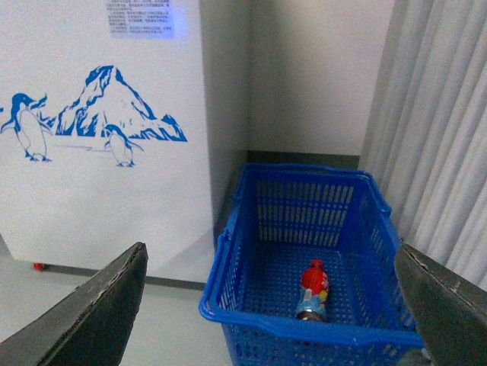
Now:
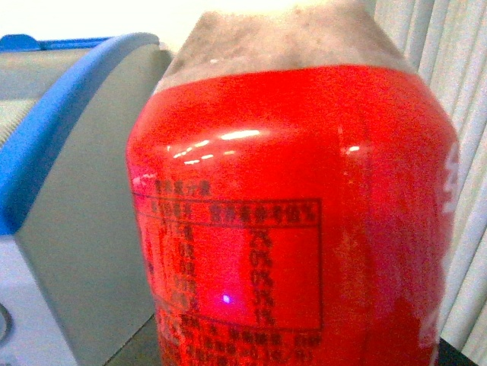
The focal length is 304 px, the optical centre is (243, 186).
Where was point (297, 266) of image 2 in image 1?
out of view
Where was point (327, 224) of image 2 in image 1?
out of view
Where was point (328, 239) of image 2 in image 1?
moved
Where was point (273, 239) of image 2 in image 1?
out of view
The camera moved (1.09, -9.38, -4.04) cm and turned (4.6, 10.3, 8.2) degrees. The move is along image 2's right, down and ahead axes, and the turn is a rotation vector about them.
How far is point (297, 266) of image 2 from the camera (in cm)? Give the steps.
In image 1: out of view, so can't triangulate
Depth by eye ~ 5.7 cm
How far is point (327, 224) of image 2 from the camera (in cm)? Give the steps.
In image 1: out of view, so can't triangulate
Depth by eye ~ 5.6 cm
